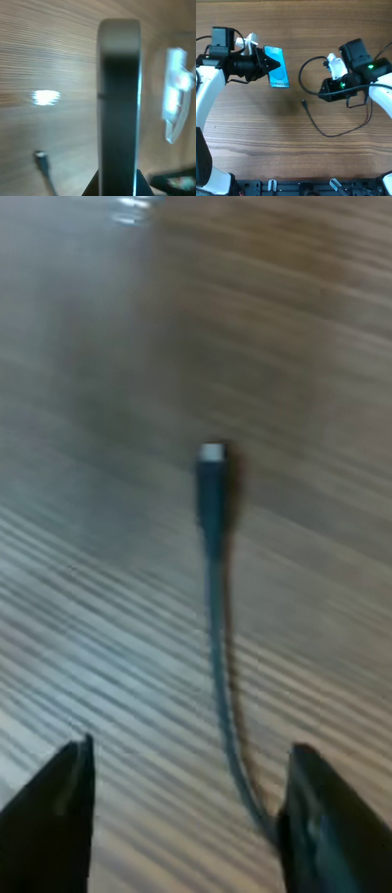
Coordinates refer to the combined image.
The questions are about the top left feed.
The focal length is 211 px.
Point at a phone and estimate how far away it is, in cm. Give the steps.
Location: (120, 84)
Opposite edges: (98, 119), (138, 119)
Size in pixels = 138 - 98 = 40 px
Actual size: about 1.0 cm
Depth = focal length * actual size / size in pixels = 211 * 1.0 / 40 = 5.3 cm
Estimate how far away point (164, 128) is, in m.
0.628
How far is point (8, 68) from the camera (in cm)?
21.1
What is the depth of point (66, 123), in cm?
29.1
